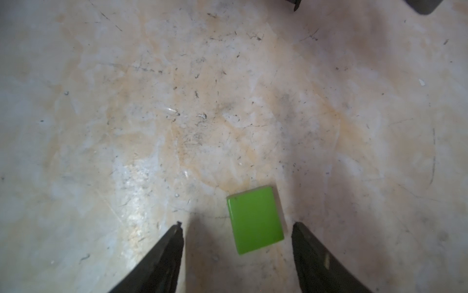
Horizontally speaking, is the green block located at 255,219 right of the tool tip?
Yes.
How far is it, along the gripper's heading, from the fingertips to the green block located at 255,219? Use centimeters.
0.8
